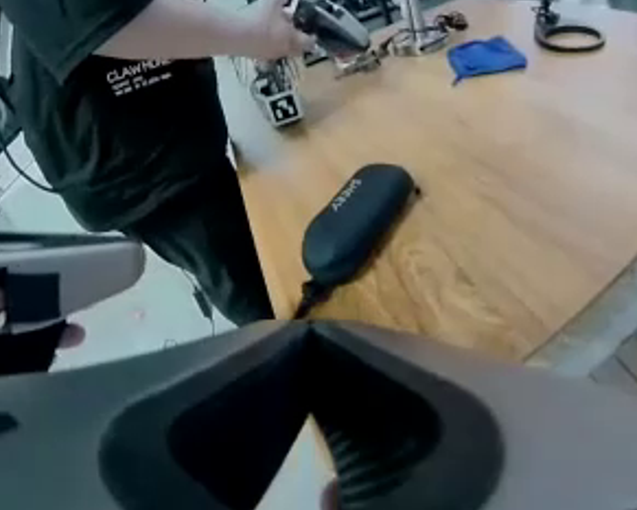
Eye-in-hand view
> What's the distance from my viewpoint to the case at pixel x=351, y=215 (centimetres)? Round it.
34 cm
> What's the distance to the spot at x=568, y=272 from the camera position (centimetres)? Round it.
27 cm
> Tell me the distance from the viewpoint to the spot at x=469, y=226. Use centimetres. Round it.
34 cm
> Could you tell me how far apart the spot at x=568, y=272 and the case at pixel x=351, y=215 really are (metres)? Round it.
0.21 m
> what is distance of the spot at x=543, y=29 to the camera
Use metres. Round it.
0.54 m
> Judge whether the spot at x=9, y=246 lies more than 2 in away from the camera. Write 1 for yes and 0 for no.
1
